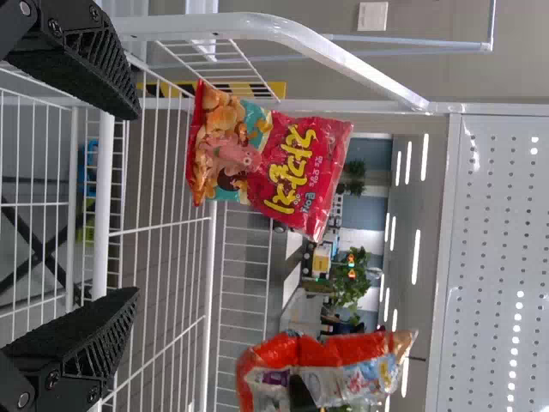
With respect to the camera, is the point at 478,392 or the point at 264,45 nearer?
the point at 478,392

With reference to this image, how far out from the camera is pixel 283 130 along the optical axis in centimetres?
44.6

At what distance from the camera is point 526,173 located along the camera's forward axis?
0.444 meters

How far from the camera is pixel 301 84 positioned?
1.538 metres

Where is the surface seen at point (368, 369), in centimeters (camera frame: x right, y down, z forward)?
(10.1, 17.8, 35.7)

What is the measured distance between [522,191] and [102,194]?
50.7 centimetres

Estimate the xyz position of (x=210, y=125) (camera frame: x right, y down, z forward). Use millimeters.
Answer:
(-82, -99, 435)

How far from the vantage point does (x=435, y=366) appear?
47.5 cm

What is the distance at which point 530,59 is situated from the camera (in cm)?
129.7

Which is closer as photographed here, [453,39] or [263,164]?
[263,164]

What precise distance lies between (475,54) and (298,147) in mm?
1298

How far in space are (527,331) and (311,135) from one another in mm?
394

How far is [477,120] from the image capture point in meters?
0.455

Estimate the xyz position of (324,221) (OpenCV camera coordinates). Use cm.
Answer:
(7.3, 2.7, 48.9)

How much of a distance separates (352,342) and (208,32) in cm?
34.1

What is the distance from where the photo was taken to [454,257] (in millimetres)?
466

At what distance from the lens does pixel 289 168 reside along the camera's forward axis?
44.4 centimetres

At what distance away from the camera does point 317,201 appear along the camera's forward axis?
46.8cm

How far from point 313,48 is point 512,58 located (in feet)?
4.700

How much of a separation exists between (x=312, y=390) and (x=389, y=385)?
3.25 inches

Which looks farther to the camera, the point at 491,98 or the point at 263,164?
the point at 491,98
